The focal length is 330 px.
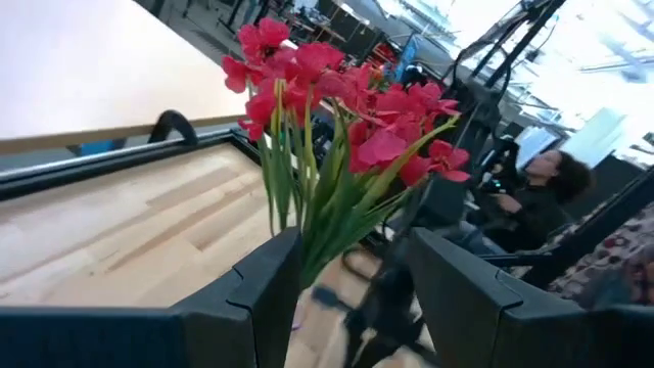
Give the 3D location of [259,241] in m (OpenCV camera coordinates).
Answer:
(-0.120, 0.094, 0.568)

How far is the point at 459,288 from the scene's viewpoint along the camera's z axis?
0.238 ft

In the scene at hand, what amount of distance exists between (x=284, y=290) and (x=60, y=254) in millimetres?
397

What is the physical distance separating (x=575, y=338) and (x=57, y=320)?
0.205 feet

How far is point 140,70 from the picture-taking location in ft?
2.724

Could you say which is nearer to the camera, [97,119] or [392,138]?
[392,138]

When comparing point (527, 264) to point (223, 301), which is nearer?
point (223, 301)

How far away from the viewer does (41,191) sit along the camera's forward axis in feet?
1.316

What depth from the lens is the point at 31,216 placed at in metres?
0.371

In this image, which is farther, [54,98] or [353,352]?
[54,98]

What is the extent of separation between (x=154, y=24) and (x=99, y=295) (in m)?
1.169

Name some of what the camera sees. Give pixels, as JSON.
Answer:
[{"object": "standing red petals", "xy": [337, 97]}]

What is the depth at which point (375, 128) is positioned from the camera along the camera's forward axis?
180mm

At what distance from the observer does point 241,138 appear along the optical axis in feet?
2.637

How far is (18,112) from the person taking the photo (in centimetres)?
48.7

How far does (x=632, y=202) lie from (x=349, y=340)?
583mm

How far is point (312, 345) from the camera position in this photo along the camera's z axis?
1.501 ft

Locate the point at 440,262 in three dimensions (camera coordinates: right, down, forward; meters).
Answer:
(0.027, 0.018, 0.081)
